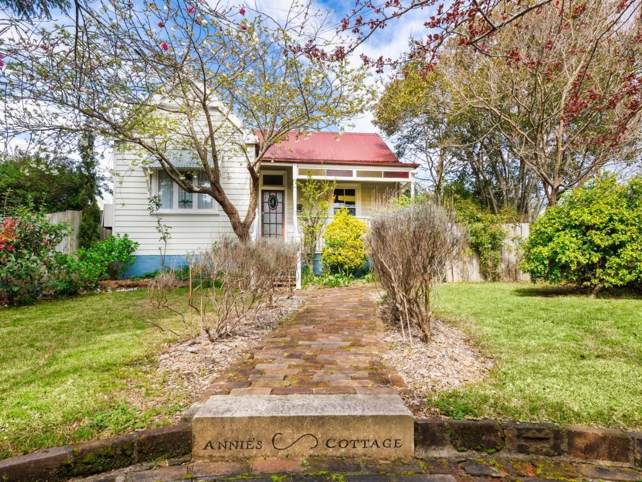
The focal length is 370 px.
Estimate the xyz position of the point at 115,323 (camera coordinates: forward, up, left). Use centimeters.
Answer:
(628, -139, 345)

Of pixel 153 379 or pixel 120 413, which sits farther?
pixel 153 379

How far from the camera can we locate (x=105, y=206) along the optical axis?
49.0 feet

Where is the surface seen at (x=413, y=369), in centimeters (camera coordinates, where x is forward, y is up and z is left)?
(394, -138, -100)

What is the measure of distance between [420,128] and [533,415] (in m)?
18.3

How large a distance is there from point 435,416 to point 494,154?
18.6 m

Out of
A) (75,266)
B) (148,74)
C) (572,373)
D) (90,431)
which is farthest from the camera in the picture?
(75,266)

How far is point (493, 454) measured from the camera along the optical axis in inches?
107

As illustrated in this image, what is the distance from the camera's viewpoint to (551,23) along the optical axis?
1082cm

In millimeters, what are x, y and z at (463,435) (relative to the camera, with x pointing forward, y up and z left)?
(2754, -1467, -1079)

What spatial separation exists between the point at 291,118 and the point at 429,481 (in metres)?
9.70

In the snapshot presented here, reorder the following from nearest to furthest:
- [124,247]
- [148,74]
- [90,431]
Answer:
[90,431] → [148,74] → [124,247]

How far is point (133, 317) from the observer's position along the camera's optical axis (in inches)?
269

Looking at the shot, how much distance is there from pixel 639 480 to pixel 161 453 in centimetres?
327

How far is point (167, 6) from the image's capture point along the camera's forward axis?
350cm

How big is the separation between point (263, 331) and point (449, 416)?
3442mm

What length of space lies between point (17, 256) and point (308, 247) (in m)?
7.42

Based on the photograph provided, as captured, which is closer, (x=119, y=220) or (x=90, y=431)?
(x=90, y=431)

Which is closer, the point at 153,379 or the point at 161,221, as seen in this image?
the point at 153,379

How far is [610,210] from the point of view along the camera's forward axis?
26.5 feet

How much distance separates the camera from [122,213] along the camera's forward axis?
39.5 ft

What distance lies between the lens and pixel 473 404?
10.0ft

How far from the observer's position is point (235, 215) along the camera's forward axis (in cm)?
1135
